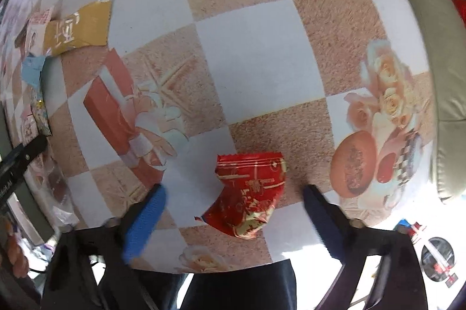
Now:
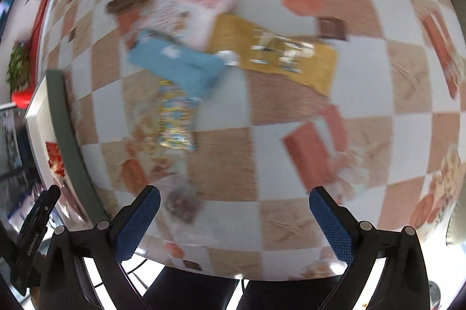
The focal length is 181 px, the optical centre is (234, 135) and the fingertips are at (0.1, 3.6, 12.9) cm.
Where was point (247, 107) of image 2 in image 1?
[63, 85]
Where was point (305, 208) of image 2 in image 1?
[125, 173]
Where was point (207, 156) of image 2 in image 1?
[56, 136]
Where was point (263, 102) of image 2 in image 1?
[69, 76]
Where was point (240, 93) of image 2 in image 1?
[58, 76]
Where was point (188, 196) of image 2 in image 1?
[60, 177]
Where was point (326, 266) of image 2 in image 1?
[209, 257]
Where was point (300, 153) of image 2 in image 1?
[98, 110]
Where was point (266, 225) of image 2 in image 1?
[107, 198]
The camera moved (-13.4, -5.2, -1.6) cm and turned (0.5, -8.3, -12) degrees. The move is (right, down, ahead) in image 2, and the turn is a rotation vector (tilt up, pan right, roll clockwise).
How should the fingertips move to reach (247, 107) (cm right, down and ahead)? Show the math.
In image 1: (63, 85)
Lens distortion: too large to triangulate
Depth by eye: about 13.8 cm
Right of the camera = (x - centre x) * depth / focal length = (247 - 234) * 13.8 / 181 = 1.0 cm
Down from the camera = (y - centre y) * depth / focal length = (107 - 135) * 13.8 / 181 = -2.1 cm
Offset = (right, down, depth) - fingertips = (1.0, -2.1, 13.8) - (0.1, 3.6, 12.9) = (0.9, -5.7, 0.9) cm
Between the fingers? no
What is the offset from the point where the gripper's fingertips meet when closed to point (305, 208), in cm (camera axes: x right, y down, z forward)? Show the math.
In image 1: (125, 173)
Lens distortion: too large to triangulate
Depth by eye: about 14.5 cm
Right of the camera: about 6.4 cm
Down from the camera: about 6.7 cm
Offset = (right, down, depth) - fingertips = (6.4, 6.7, 14.5) - (0.1, 3.6, 12.9) = (6.3, 3.1, 1.6) cm
Between the fingers? no
